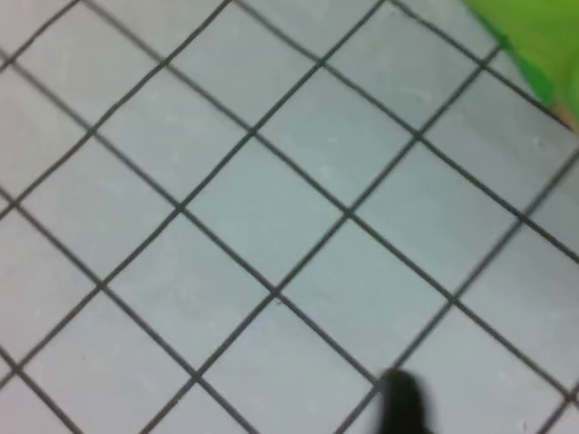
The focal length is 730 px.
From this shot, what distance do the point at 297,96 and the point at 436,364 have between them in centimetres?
11.2

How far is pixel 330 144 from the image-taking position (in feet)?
0.897

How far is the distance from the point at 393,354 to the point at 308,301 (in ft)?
0.112

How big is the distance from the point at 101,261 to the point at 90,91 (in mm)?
69

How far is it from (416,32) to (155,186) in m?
0.116

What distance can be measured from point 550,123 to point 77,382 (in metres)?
0.192

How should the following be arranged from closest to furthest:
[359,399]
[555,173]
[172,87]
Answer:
[359,399], [555,173], [172,87]

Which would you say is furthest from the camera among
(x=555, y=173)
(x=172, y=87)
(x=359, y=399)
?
(x=172, y=87)

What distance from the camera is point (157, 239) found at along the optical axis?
0.266 metres

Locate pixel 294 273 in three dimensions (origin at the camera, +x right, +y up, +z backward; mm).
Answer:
(2, -20, -259)

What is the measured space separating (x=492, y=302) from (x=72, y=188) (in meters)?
0.156

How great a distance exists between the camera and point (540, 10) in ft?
0.776

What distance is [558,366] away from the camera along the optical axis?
24.3 centimetres

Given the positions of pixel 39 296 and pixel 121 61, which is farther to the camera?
pixel 121 61

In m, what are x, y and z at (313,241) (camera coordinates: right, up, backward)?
(0.009, -0.009, -0.262)

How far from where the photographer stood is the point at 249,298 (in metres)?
0.257

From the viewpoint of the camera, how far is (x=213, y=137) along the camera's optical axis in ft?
0.910

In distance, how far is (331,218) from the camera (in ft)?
0.867

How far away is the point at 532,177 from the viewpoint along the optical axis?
265mm

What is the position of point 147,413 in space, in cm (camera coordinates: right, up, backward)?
(-4.7, -6.6, -24.6)

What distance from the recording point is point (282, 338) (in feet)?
0.825

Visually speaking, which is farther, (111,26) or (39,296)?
(111,26)

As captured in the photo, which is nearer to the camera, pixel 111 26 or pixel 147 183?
pixel 147 183
